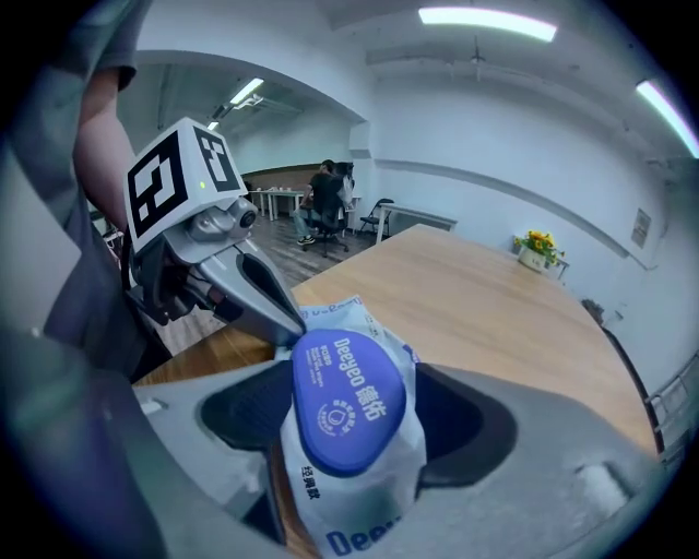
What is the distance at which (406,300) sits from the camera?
0.770ft

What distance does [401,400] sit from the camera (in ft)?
0.282

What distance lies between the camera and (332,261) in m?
2.067

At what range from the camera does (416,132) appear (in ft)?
6.423

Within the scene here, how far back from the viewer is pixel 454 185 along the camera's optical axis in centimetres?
209.1

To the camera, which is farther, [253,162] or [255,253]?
[253,162]

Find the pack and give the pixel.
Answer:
(350, 470)

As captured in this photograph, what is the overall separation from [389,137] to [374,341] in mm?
3270

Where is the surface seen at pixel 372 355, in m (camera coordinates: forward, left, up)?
(0.120, -0.015, -0.058)

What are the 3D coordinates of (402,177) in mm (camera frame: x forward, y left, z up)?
(2476, -844, 1769)

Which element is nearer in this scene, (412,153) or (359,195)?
(412,153)

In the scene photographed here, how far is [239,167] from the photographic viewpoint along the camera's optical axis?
4586 millimetres

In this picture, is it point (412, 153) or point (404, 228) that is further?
point (404, 228)

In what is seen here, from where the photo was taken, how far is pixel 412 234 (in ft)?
2.054

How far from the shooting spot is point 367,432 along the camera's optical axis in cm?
6.8

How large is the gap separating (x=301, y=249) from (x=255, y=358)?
7.657 feet

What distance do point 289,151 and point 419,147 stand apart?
3.098 m

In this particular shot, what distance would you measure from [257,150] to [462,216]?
574.6 cm
